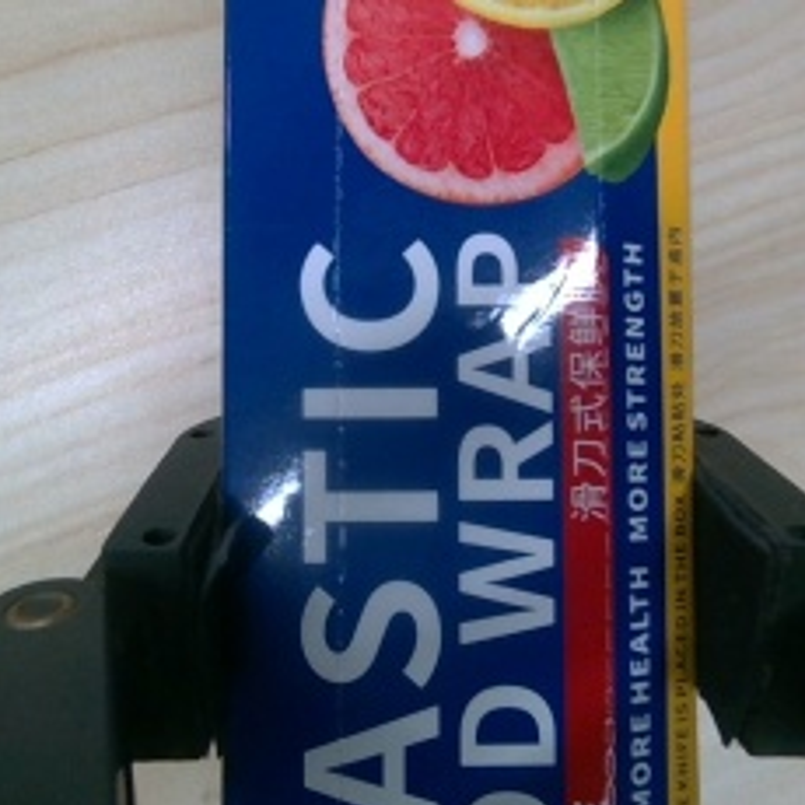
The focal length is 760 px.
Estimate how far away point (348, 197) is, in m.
0.085
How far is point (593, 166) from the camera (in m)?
0.086
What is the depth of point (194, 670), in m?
0.074
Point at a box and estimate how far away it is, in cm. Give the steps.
Position in the image: (460, 414)
Edges: (225, 420), (691, 420)
Apparent size = 691 - 225 = 466 px
True size ~ 5.2 cm
Distance from the camera = focal length * true size / apparent size = 760 * 5.2 / 466 = 8.5 cm
